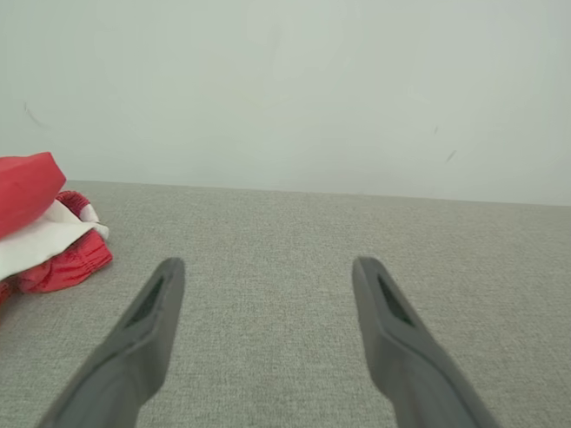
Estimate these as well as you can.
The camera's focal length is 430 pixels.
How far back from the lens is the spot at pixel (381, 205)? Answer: Roughly 17 in.
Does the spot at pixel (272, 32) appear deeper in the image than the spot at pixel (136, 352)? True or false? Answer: True.
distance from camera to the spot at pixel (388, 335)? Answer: Roughly 3 in.
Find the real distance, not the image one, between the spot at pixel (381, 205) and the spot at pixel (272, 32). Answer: Roughly 10 in.
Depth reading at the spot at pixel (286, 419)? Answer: Roughly 8 in.
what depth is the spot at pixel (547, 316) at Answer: Roughly 11 in.
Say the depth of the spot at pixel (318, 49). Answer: Roughly 21 in.
